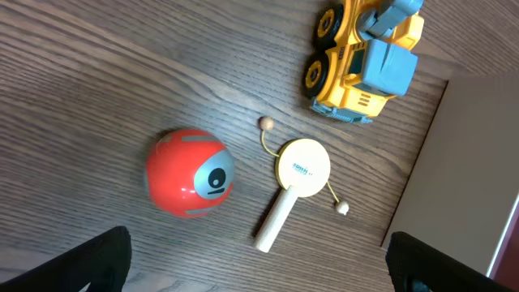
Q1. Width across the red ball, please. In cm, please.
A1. 5.3 centimetres

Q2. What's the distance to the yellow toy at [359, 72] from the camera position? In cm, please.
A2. 17.6 centimetres

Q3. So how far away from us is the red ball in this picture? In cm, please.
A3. 15.3 centimetres

